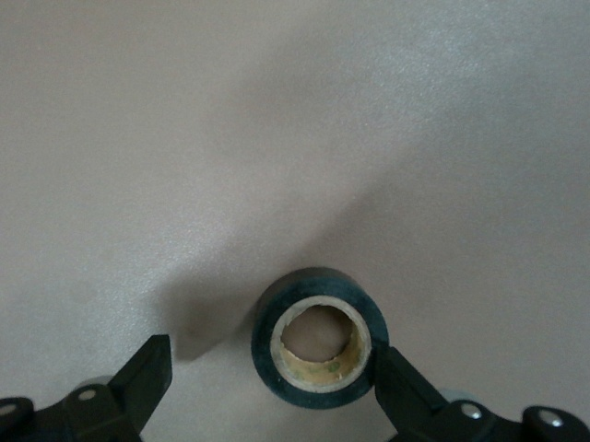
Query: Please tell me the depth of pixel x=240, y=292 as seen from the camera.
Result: Somewhere near 14.8 cm.
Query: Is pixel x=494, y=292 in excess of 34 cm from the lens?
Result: No.
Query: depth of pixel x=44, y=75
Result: Estimated at 14.0 cm.
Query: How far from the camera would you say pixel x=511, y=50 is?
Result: That's 13.7 cm.
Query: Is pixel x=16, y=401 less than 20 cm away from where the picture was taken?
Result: Yes.
